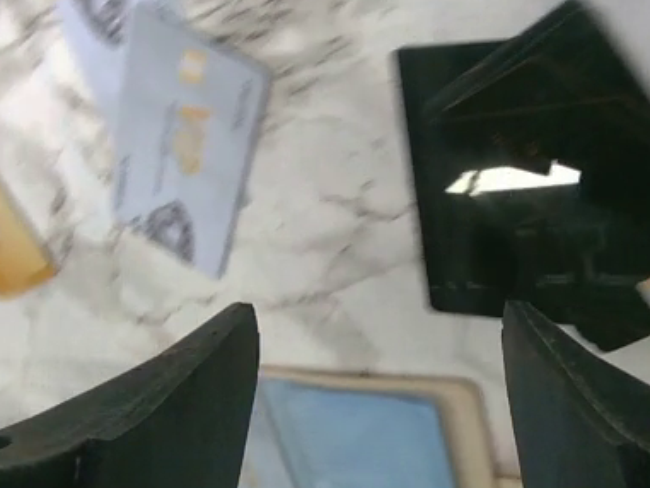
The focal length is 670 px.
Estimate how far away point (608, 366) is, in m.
0.10
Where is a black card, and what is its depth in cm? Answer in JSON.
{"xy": [562, 200], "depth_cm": 18.4}
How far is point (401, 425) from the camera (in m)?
0.23
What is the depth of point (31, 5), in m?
0.24
